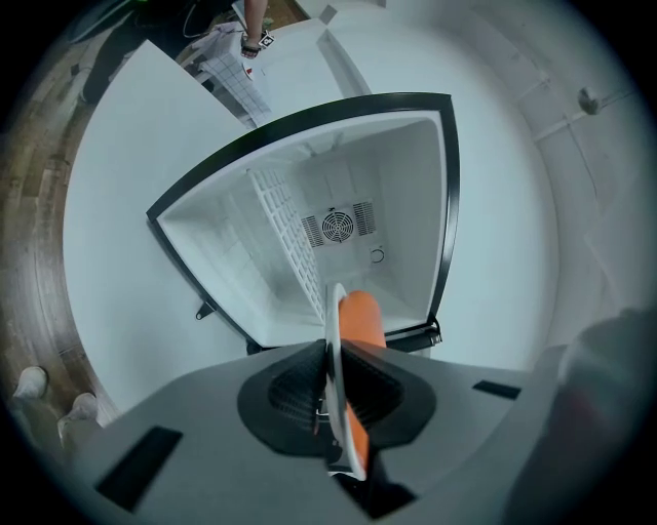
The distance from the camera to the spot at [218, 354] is 0.271 m.
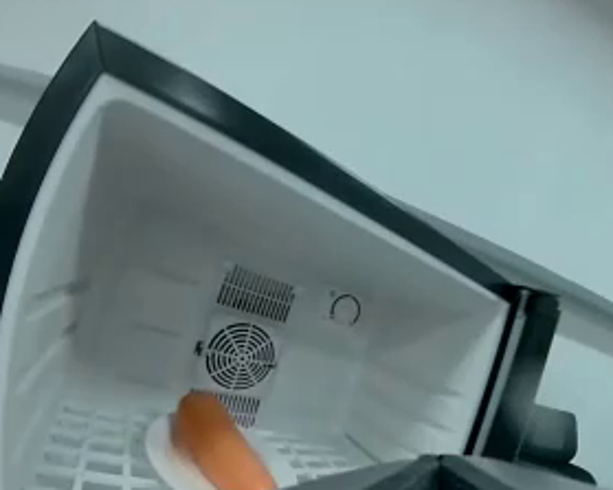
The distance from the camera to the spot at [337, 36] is 1.003 m.
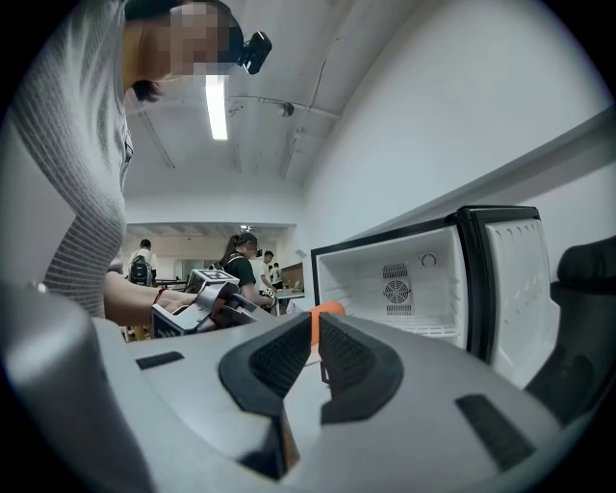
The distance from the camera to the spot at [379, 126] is 0.997 m.
